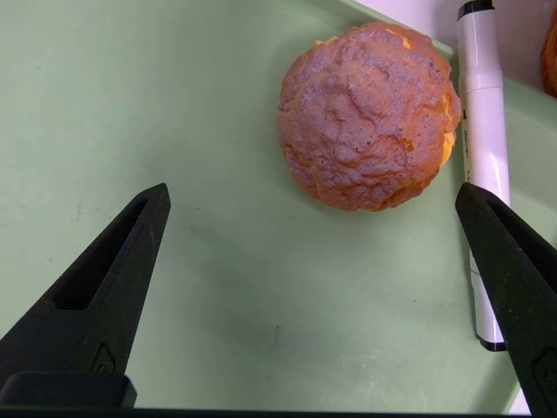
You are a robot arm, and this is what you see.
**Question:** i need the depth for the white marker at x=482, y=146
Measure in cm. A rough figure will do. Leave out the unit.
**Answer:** 16

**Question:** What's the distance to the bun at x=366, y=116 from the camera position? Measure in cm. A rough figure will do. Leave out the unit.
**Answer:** 12

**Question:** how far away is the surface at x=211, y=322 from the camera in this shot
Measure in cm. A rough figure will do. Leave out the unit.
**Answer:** 18

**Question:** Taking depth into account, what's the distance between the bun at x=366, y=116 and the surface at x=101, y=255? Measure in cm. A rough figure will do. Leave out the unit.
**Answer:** 9

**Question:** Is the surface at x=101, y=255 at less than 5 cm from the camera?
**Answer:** No.

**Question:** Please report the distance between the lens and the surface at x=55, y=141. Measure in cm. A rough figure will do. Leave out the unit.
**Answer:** 18

